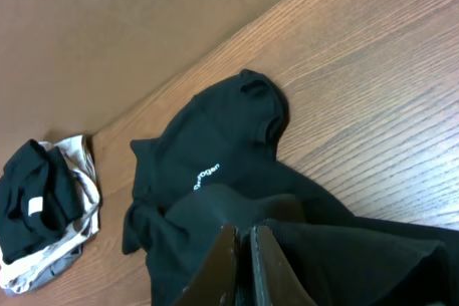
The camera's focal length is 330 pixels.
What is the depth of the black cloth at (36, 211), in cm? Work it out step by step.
Actual size ≈ 19.5 cm
Edge pixels: (19, 149), (46, 245)
Apparent size = sqrt((46 - 19)^2 + (245 - 149)^2) = 100 px
Distance from the camera = focal length * actual size / apparent size = 330 * 19.5 / 100 = 64.3 cm
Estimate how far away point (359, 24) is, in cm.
44.3
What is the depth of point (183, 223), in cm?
45.8
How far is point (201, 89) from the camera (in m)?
0.59
